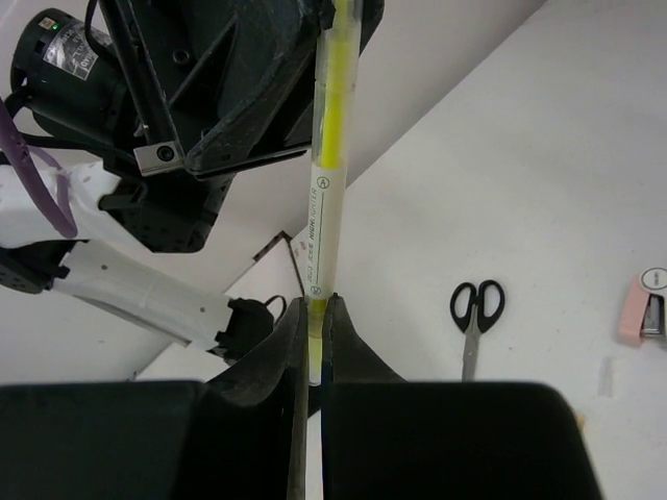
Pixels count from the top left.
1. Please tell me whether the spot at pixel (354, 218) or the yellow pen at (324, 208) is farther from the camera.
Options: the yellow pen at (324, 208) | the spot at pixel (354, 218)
the spot at pixel (354, 218)
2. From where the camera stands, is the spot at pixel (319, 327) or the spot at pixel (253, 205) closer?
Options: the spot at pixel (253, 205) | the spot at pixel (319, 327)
the spot at pixel (319, 327)
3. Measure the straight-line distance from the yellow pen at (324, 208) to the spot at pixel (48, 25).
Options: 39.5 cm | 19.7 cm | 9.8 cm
19.7 cm
